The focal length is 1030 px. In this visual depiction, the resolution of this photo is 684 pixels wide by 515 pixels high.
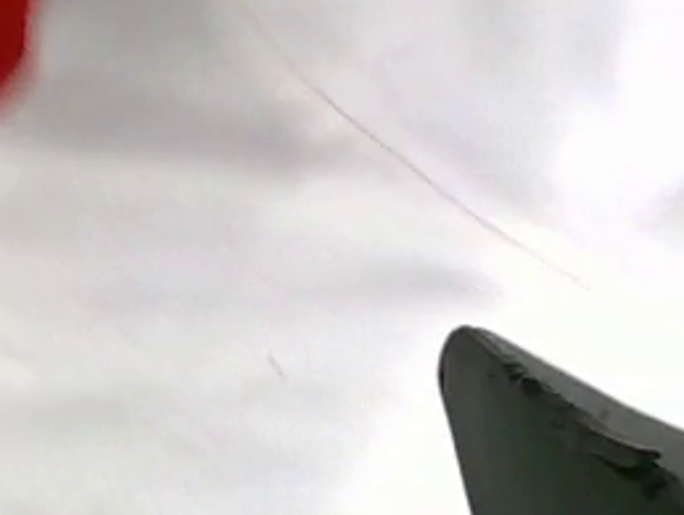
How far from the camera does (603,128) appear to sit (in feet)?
0.784

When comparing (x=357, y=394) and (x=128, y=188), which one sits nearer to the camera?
(x=128, y=188)

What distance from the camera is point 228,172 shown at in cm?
20.2

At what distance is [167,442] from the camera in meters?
0.216

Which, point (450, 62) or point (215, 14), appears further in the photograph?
point (450, 62)

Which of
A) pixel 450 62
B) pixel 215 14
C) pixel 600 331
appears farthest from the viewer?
pixel 600 331

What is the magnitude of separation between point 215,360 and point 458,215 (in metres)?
0.061

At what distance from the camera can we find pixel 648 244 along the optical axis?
0.841ft

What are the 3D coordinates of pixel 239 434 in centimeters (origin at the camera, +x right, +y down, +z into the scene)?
(-2.3, 3.8, 22.4)

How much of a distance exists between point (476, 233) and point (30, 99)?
4.05 inches

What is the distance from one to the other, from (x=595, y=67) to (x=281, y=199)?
7.6cm

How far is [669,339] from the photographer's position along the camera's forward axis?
270mm

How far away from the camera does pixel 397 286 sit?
22.9 cm

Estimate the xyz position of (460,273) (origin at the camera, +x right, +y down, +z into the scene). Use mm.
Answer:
(25, 3, 235)

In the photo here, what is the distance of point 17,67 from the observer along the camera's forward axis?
0.367 feet

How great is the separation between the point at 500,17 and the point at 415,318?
0.067 metres

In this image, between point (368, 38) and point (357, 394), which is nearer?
point (368, 38)

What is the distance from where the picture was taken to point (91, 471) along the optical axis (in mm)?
210

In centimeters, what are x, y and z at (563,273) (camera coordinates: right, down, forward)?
(5.0, 0.3, 24.8)

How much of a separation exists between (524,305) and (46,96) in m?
0.121

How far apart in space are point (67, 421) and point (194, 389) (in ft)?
0.089

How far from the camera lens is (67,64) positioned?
18.0 cm

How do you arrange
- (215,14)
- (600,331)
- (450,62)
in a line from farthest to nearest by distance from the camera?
(600,331) → (450,62) → (215,14)
